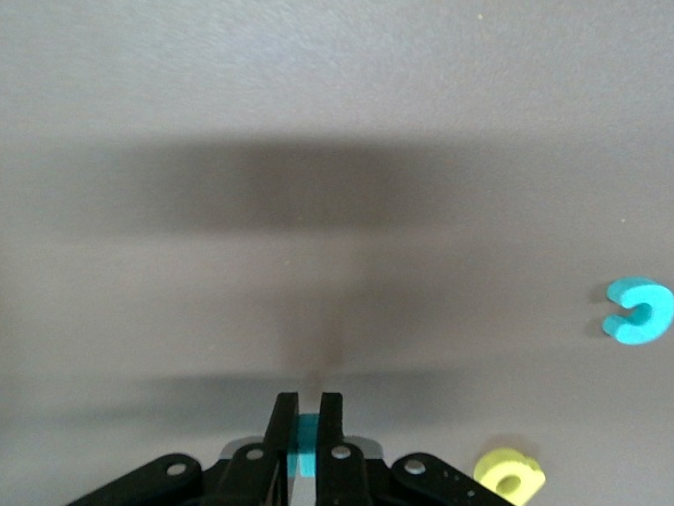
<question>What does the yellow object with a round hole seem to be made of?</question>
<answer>Plastic or foam</answer>
<question>Is pixel column 411, row 432 nearer to the camera than the teal letter at pixel column 303, row 447, or the other way round?</question>
<answer>the teal letter at pixel column 303, row 447</answer>
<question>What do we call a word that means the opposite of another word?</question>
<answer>It is called an antonym.</answer>
<question>Depth order question: does pixel column 98, row 424 come after pixel column 190, row 147 going away from the camera?</question>
<answer>yes</answer>
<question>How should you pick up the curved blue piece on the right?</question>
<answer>Pinch it gently across its sides</answer>
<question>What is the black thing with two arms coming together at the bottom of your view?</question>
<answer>My gripper</answer>
<question>Camera-to-pixel column 3, row 392 range? A rough figure will do.</question>
<answer>about 0.16 m</answer>
